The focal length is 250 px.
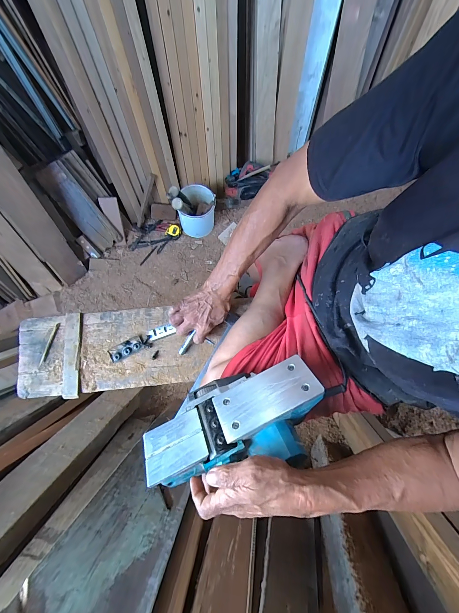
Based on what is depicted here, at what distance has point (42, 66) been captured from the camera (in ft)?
2.965

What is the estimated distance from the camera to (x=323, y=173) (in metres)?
0.309

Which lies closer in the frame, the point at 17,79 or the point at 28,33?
the point at 28,33

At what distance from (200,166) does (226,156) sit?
0.446 feet

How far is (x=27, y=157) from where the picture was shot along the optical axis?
1139mm

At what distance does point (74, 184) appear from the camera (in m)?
1.072

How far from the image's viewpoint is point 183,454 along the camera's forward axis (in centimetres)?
35.6

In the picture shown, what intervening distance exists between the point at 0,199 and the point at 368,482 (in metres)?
1.236

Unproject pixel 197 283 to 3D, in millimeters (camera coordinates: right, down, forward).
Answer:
(-161, -115, 1281)

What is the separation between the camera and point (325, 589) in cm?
54.0

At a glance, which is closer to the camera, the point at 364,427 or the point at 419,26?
the point at 364,427

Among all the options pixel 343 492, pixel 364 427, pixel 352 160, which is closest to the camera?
pixel 352 160

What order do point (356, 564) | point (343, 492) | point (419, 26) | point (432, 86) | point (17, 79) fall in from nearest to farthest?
1. point (432, 86)
2. point (343, 492)
3. point (356, 564)
4. point (17, 79)
5. point (419, 26)

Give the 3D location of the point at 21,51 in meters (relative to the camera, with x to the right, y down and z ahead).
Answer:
(-0.723, -0.884, 0.878)

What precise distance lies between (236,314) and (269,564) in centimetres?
55.9

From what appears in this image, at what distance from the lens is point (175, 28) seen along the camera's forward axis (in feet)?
2.529

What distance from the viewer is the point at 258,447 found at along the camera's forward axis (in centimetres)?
35.4

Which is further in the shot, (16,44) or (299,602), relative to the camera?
(16,44)

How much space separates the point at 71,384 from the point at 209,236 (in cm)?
94.6

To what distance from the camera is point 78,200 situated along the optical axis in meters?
1.104

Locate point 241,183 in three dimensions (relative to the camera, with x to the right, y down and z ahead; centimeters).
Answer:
(6.1, -60.1, 124.0)

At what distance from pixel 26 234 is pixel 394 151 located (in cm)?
119.0

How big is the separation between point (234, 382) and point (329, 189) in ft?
1.033
